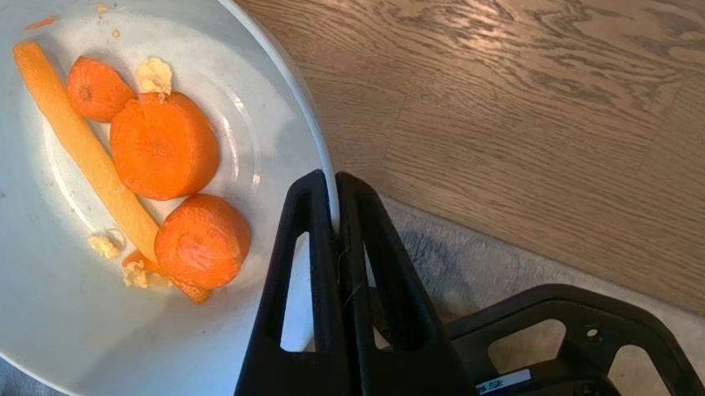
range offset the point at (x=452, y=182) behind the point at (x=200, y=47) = 603 millimetres
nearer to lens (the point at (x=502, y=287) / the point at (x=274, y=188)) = The point at (x=274, y=188)
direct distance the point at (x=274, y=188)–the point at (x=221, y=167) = 17 millimetres
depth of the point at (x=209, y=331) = 150 millimetres
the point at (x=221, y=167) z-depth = 149 millimetres
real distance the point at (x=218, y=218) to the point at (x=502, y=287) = 674 millimetres
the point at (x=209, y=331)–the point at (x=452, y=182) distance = 620 millimetres
